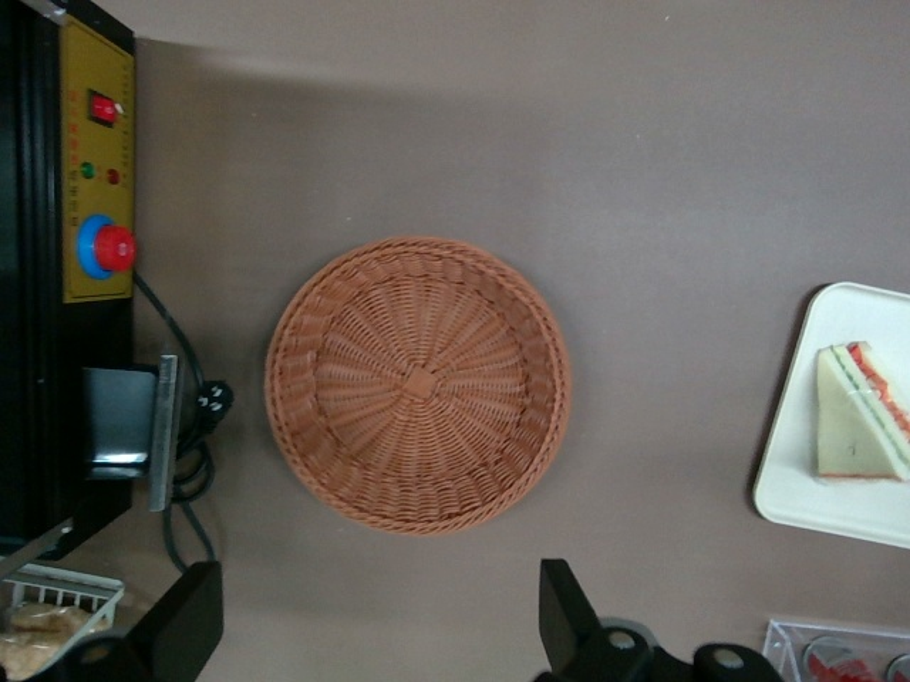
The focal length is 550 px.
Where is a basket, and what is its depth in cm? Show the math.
Location: (418, 382)
Edge pixels: (266, 386), (569, 386)
Apparent span = 569 - 266 = 303 px
Real span ≈ 28.7 cm
Depth = focal length * real span / apparent span = 550 * 28.7 / 303 = 52.1 cm
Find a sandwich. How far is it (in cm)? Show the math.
Location: (863, 419)
Edge pixels: (863, 341), (863, 476)
Apparent span = 476 - 341 = 135 px
Real span ≈ 14.0 cm
Depth = focal length * real span / apparent span = 550 * 14.0 / 135 = 57.0 cm
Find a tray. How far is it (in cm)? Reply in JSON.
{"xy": [868, 510], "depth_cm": 59.6}
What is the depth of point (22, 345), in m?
0.435
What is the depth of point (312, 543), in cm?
60.4
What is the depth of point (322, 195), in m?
0.548
